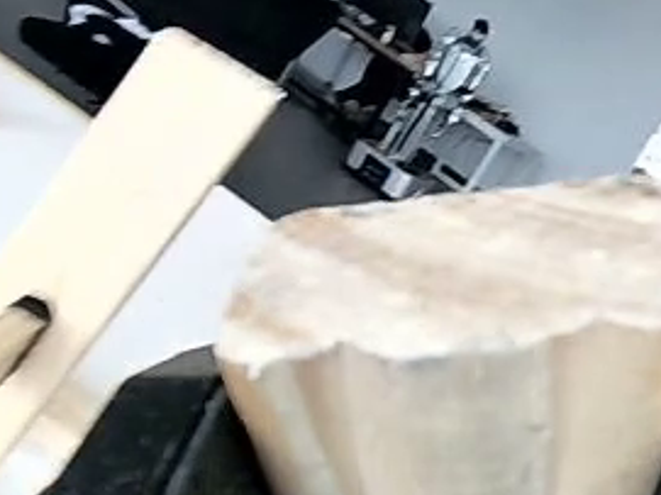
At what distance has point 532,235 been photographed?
0.242ft

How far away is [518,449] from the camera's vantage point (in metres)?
0.066

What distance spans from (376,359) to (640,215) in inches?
1.29

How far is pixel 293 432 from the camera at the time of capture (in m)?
0.071

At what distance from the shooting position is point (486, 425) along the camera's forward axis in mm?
65

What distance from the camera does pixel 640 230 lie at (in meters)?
0.072

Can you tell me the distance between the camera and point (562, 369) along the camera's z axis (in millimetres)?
62

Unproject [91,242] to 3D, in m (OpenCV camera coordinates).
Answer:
(-0.072, -0.001, 0.244)

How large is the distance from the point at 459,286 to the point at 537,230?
0.47 inches

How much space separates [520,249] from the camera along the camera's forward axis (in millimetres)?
72

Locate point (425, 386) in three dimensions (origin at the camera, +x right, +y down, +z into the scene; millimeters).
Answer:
(8, 12, 64)

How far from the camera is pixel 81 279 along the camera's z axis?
0.799 feet

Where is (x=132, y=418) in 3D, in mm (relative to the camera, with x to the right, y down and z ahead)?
(-18, 16, 74)

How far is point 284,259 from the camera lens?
0.079m
